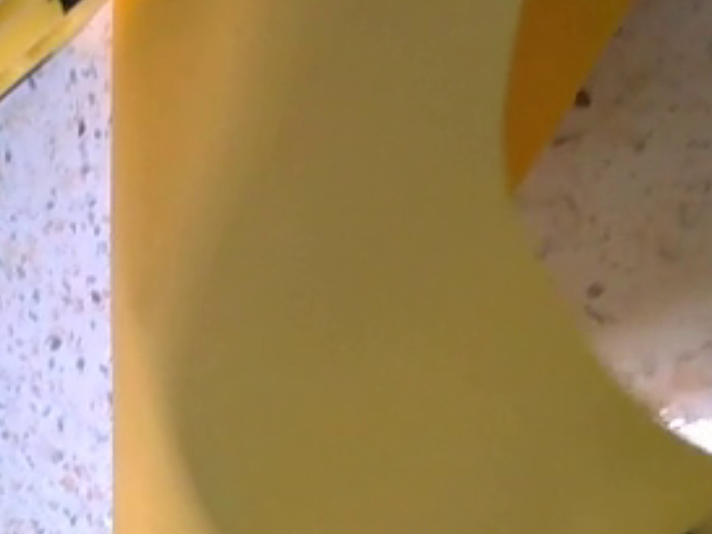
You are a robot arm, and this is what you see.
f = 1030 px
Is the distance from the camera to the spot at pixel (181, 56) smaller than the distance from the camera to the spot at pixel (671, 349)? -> Nope.
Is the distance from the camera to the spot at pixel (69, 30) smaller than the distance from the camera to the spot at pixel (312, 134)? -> Nope.
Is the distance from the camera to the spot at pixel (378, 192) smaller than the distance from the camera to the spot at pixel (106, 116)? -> Yep.
